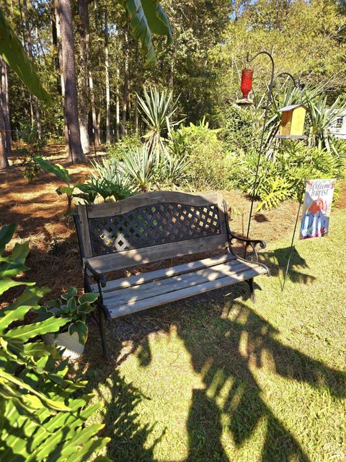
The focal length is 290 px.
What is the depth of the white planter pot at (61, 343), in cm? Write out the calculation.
Opposite edges: (48, 333), (77, 358)
Real span ≈ 31.6 cm
Span in the image = √((77 − 48)² + (358 − 333)²) = 38 px
Distance = focal length × real span ÷ span in the image = 290 × 31.6 ÷ 38 = 241.2 cm
